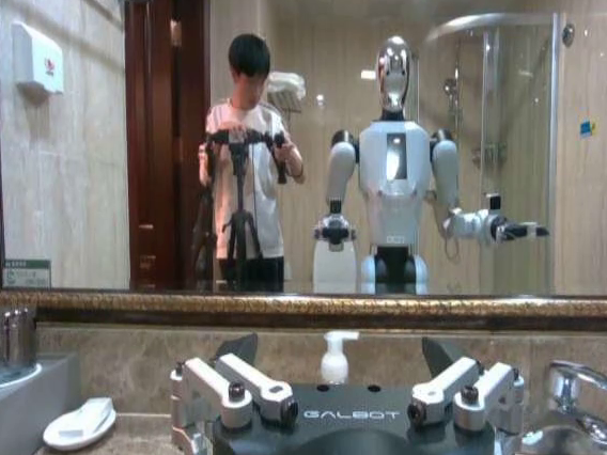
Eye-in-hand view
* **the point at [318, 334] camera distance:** 61.5 cm
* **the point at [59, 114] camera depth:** 95.9 cm
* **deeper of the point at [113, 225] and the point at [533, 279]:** the point at [533, 279]
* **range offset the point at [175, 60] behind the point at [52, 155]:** 99.4 cm
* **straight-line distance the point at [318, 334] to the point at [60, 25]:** 95.6 cm
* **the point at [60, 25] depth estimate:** 97.5 cm
